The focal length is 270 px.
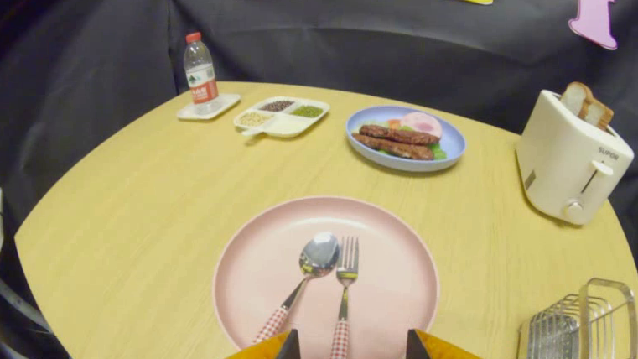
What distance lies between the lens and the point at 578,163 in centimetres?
22.3

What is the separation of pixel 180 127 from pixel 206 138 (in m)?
0.127

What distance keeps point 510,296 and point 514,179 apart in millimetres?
257

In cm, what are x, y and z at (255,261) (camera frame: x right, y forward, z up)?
(-6.4, 24.6, -8.8)

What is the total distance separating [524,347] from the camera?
5.26 inches

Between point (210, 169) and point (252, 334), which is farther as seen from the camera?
point (210, 169)

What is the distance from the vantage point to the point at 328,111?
22.13 inches

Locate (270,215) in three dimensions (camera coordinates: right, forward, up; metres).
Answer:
(-0.051, 0.277, -0.041)

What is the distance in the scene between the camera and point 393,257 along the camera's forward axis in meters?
0.244

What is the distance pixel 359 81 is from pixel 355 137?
391 mm

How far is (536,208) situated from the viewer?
0.298 metres

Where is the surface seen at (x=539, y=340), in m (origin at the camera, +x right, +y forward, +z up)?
(0.177, 0.124, -0.148)

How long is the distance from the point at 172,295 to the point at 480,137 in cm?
60.3

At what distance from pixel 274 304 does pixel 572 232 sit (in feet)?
1.350

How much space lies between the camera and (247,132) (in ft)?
1.463

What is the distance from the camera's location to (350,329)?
184 mm

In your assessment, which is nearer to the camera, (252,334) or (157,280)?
(252,334)

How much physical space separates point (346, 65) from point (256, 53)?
0.306 m

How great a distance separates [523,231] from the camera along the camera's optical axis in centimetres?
26.8

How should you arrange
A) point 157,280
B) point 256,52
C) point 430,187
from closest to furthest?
point 157,280 → point 430,187 → point 256,52

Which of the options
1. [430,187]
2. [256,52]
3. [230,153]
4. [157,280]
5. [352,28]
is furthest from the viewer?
[256,52]

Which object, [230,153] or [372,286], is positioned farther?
[230,153]

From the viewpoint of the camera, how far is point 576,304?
4.04 inches
